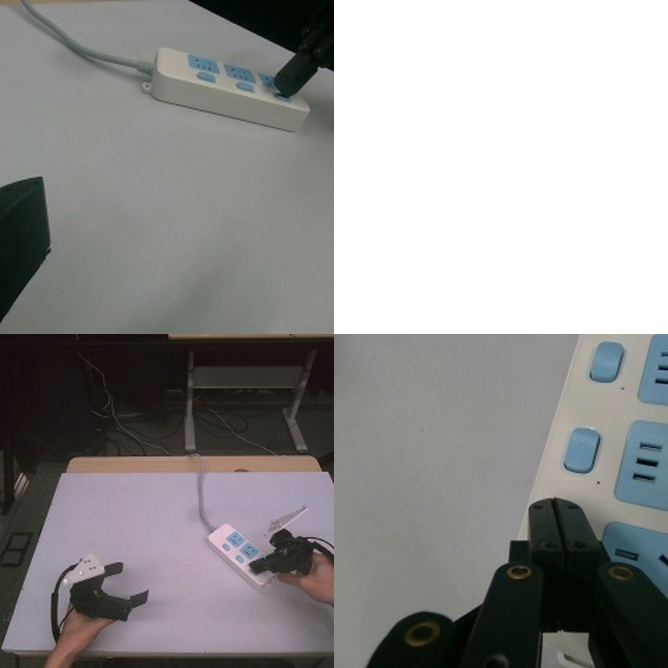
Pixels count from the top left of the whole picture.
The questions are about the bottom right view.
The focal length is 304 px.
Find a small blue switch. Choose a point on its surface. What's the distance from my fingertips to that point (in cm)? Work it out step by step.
Where the fingertips would meet: pixel (545, 518), depth ≈ 11.2 cm
Small blue switch: pixel (582, 451), depth ≈ 11.9 cm
Forward = object depth - fingertip depth = 11.9 - 11.2 = 0.7 cm
Right of the fingertips ≈ 1.5 cm
Down from the fingertips ≈ -2.6 cm
Distance = sqrt(forward^2 + right^2 + down^2) = sqrt(0.7^2 + 1.5^2 + (-2.6)^2) = 3.1 cm
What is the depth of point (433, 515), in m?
0.161
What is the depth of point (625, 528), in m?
0.108
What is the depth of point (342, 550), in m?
0.169
